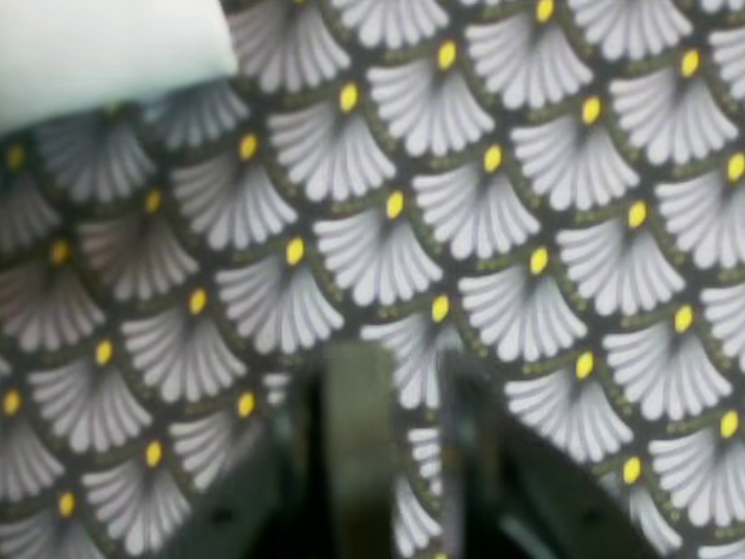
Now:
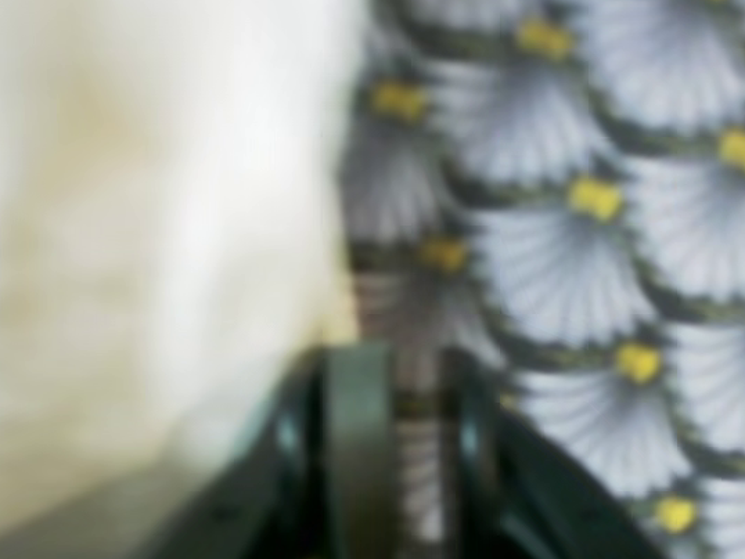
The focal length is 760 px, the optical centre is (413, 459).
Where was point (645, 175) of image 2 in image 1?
out of view
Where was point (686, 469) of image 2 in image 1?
[448, 18]
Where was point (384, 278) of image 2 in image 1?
out of view
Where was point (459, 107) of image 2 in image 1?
out of view
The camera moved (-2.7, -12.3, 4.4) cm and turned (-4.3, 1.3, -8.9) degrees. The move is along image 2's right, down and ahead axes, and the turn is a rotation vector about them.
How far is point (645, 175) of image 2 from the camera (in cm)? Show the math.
In image 1: out of view, so can't triangulate
Depth by eye: about 13.2 cm
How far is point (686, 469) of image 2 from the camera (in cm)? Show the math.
In image 1: (448, 18)
Lens distortion: small
Without the rotation = (448, 18) rotated by (4.3, -1.3, 8.9) degrees = (508, -51)
Disparity in y = -51 - 469 = -520 px
Pixels from centre = -51 - 459 = -510 px
Depth = (focal length * move down - pixels from centre * move ahead) / disparity = (760 * (-12.3) - (-510) * 4.4) / (-520) = (-9348 - (-2244)) / (-520) = -7104 / (-520) = 13.7 cm
